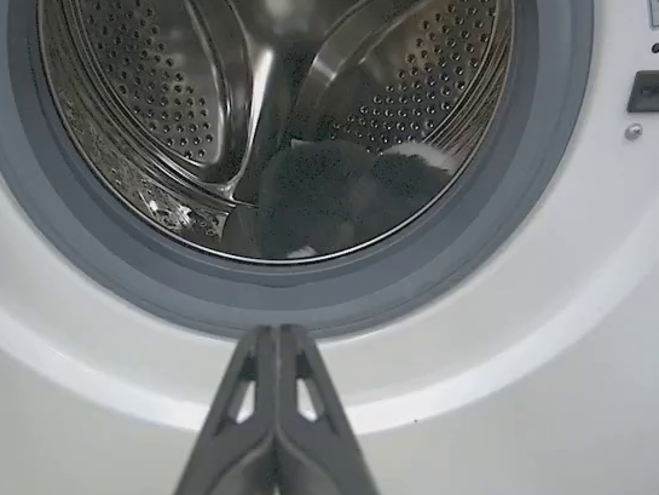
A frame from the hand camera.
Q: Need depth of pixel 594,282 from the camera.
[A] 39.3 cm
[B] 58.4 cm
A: A
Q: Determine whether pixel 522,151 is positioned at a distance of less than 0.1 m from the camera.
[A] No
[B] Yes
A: A
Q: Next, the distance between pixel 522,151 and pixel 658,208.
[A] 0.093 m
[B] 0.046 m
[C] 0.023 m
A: A
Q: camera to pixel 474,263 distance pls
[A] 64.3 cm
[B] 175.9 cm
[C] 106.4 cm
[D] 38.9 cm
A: D
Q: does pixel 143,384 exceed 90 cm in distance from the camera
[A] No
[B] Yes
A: A
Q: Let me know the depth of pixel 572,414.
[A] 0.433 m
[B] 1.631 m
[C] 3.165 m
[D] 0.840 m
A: A
